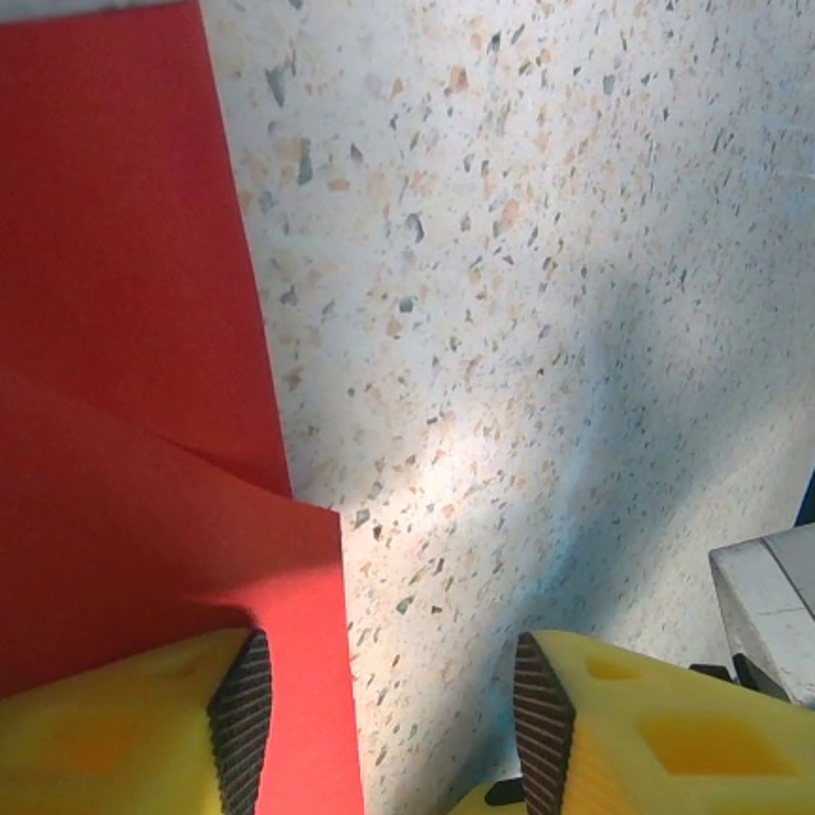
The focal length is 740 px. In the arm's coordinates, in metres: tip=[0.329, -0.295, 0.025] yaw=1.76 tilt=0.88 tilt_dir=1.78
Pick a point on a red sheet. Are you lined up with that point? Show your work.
Red sheet: pixel (33, 319)
Spot straight below the gripper: (310, 613)
Gap right in the picture ~ -0.028 m
Gap up in the picture ~ 0.051 m
Picture right, in the arm's axes = (cos(yaw), sin(yaw)) = (cos(1.76), sin(1.76)) = (-0.188, 0.982)
Picture up, in the arm's axes = (-sin(yaw), cos(yaw)) = (-0.982, -0.188)
Move = gap right * picture right + gap up * picture up = -0.028 * (-0.188, 0.982) + 0.051 * (-0.982, -0.188) = (-0.045, -0.037) m
Goal = tip + move = (0.329, -0.295) + (-0.045, -0.037) = (0.284, -0.332) m
Distance to move = sqrt((-0.045)**2 + (-0.037)**2) = 0.058 m
Lined up (within 0.02 m)? 0.058 >= 0.02, so no
